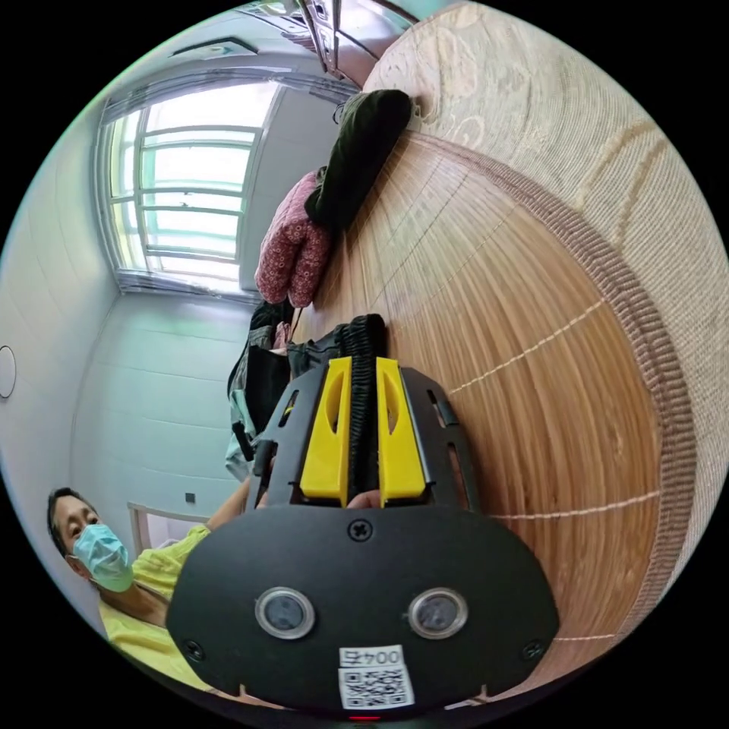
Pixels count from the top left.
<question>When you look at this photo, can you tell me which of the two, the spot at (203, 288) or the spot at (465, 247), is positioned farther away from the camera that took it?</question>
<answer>My answer is the spot at (203, 288).</answer>
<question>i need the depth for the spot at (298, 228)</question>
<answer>0.494 m or so.</answer>
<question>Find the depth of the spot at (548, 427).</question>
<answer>Roughly 0.081 m from the viewpoint.</answer>
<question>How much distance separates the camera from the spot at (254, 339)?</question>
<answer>Looks like 1.350 m.</answer>
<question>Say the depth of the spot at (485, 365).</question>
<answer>The spot at (485, 365) sits about 0.126 m away.</answer>
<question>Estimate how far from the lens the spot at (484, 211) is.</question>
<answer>Roughly 0.126 m from the viewpoint.</answer>
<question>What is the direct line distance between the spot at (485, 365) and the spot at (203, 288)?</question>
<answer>4.198 m or so.</answer>
